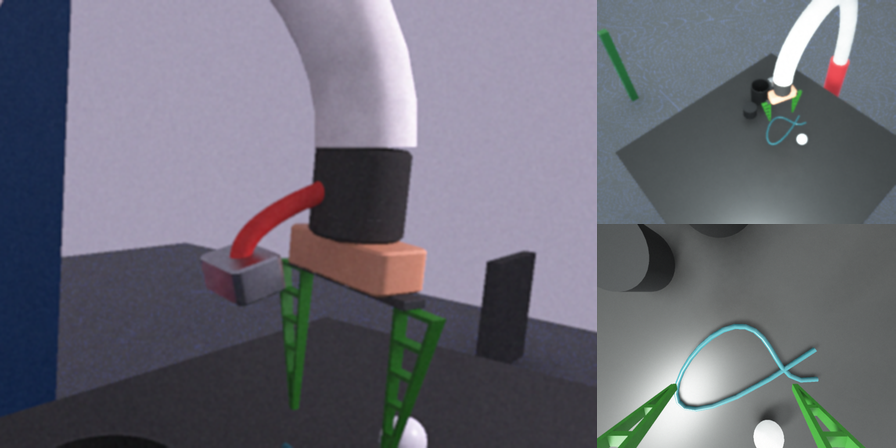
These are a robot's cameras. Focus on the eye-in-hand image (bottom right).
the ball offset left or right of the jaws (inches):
right 1.5
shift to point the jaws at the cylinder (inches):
left 3.0, up 4.0
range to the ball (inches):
7.1
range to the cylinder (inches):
4.3
